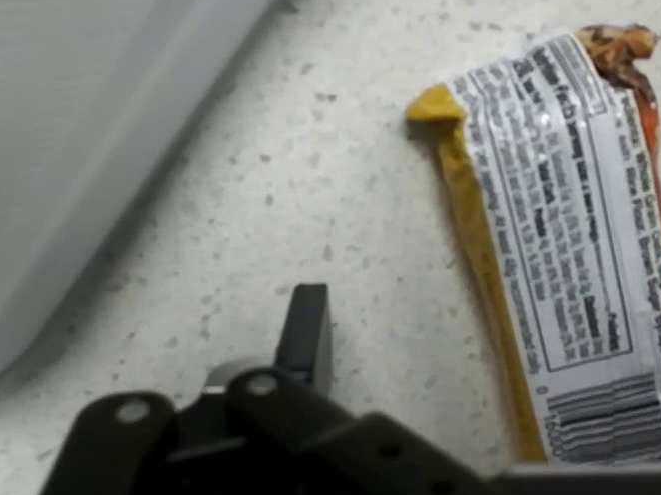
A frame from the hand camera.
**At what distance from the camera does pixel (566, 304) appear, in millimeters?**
146mm

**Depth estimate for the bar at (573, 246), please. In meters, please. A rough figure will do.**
0.14m

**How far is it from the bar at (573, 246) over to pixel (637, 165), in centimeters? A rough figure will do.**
2cm

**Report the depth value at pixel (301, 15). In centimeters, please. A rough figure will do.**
15cm

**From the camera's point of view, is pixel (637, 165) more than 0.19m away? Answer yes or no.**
no

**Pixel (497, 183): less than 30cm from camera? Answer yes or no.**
yes

